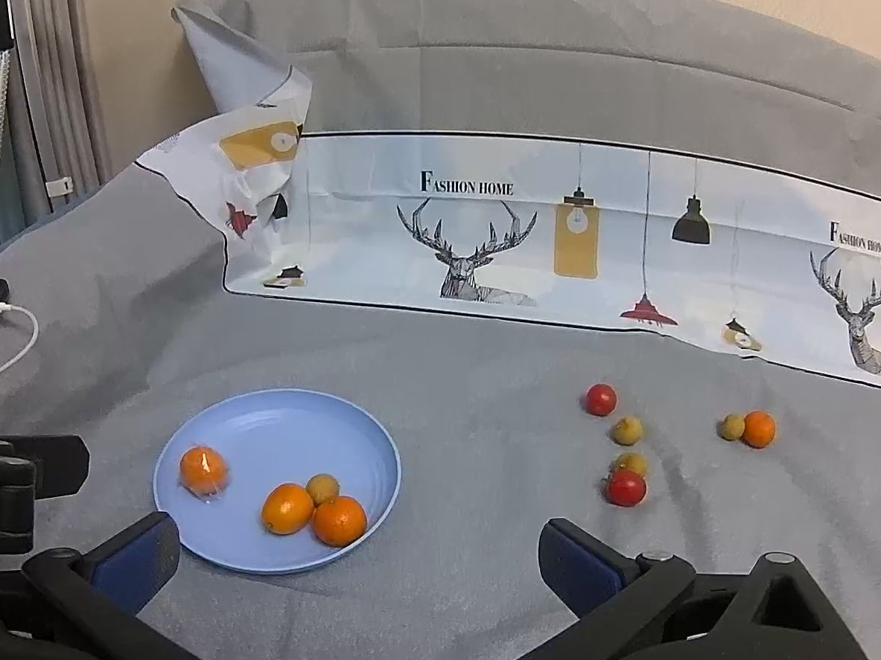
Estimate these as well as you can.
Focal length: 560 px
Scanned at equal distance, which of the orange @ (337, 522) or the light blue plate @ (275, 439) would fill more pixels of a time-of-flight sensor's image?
The light blue plate.
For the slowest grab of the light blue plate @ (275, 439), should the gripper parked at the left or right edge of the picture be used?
Right.
